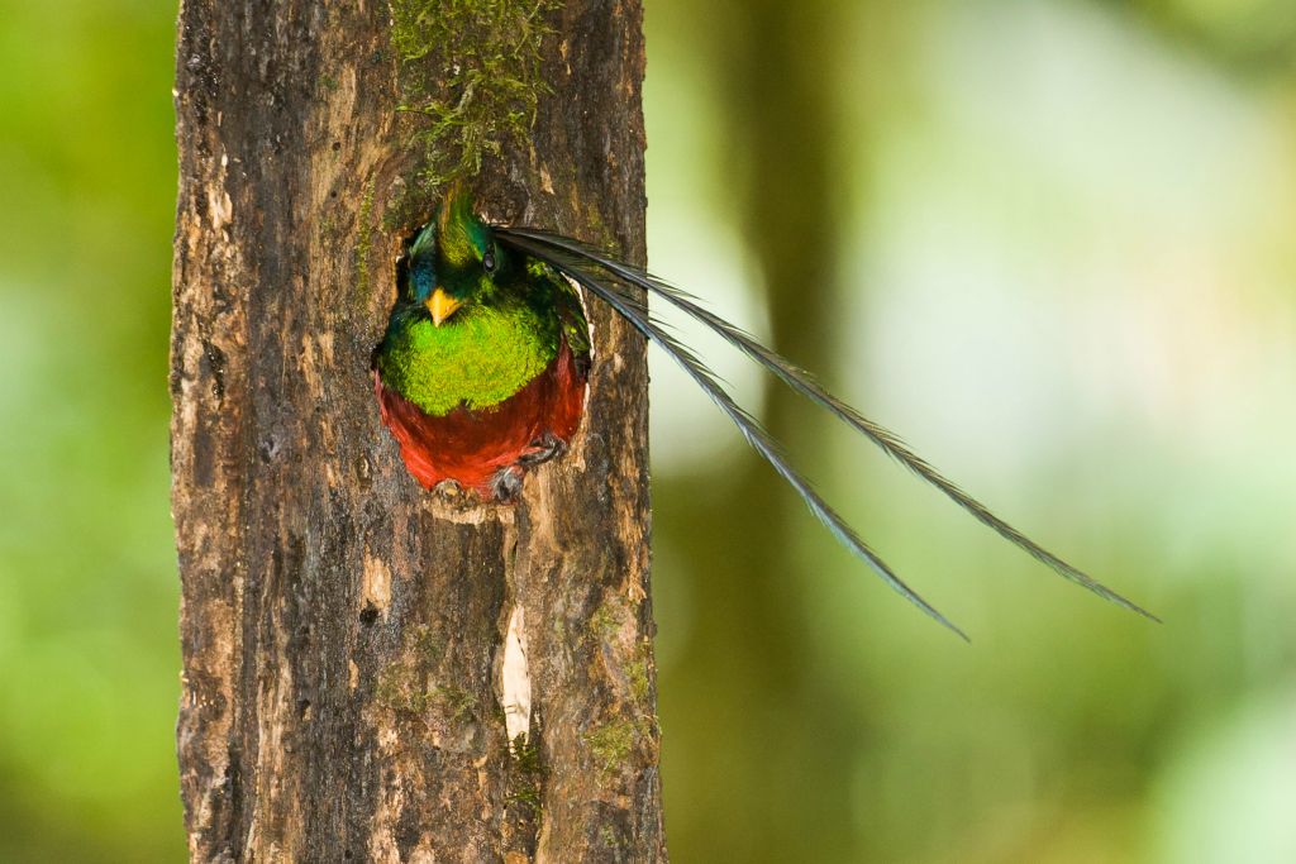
The bird sits 88.3 cm from the camera.
Seen from the camera, the spot at 553,321 lies at a depth of 89.0 cm.
distance from the bird at 534,375 to the spot at 444,144 is roughly 12.4 cm
The distance between the lens and the spot at 444,144 is 86.9 cm.
The depth at the spot at 373,218 is 86.4 cm.
The camera is separated from the spot at 506,597 by 88.0 cm.
